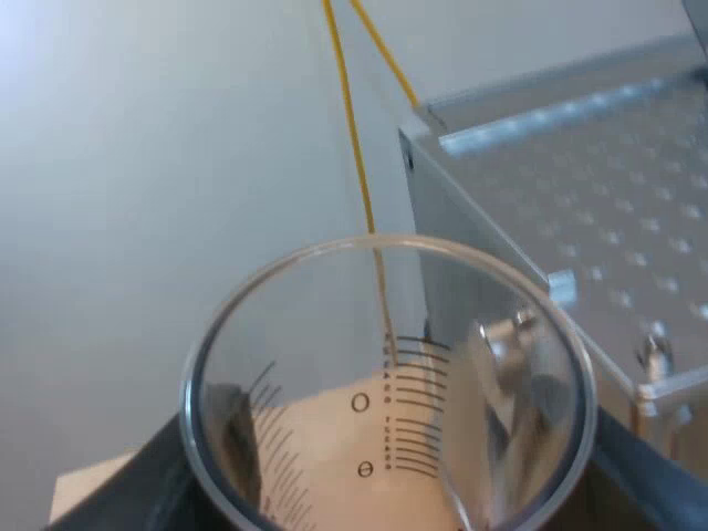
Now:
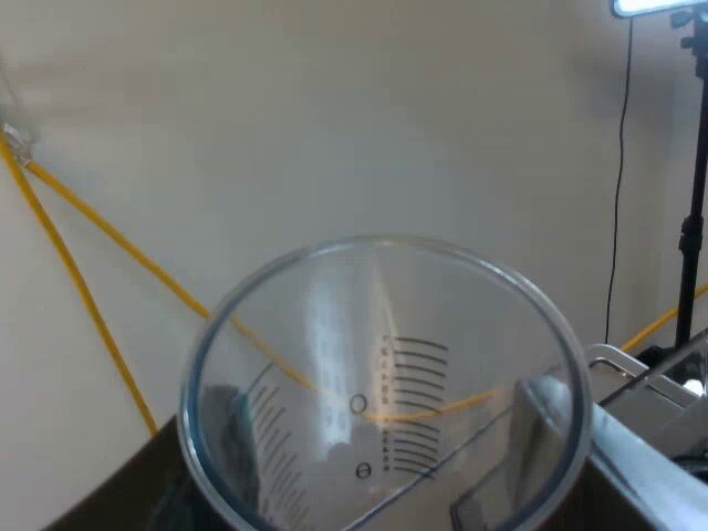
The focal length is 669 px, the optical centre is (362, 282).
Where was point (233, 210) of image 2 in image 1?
[476, 32]
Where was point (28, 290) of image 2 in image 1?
[307, 76]
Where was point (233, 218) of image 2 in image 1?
[474, 39]
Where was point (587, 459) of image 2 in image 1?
on the gripper
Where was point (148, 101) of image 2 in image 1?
out of view
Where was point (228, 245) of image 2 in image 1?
[465, 63]
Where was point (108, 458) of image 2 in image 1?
[336, 235]
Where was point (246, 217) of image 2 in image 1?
[485, 40]
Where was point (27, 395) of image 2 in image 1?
[290, 164]
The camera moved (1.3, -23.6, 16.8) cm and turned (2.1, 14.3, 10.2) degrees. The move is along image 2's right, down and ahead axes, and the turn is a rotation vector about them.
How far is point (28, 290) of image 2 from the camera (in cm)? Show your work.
In image 1: (307, 76)
Lens distortion: small
Corrected for the turn = (307, 76) rotated by (-2.1, -14.3, -10.2) degrees = (98, 120)
Disparity in y = 120 - 290 = -170 px
Pixels from centre = 120 - 282 = -162 px
Depth = (focal length · move down - pixels from centre · move ahead) / disparity = (669 · (-23.6) - (-162) · 16.8) / (-170) = (-15788.4 - (-2721.6)) / (-170) = -13066.8 / (-170) = 76.9 cm
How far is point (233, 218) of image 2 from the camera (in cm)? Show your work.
In image 1: (474, 39)
Lens distortion: small
Corrected for the turn = (474, 39) rotated by (-2.1, -14.3, -10.2) degrees = (264, 66)
Disparity in y = 66 - 218 = -152 px
Pixels from centre = 66 - 282 = -216 px
Depth = (focal length · move down - pixels from centre · move ahead) / disparity = (669 · (-23.6) - (-216) · 16.8) / (-152) = (-15788.4 - (-3628.8)) / (-152) = -12159.6 / (-152) = 80.0 cm
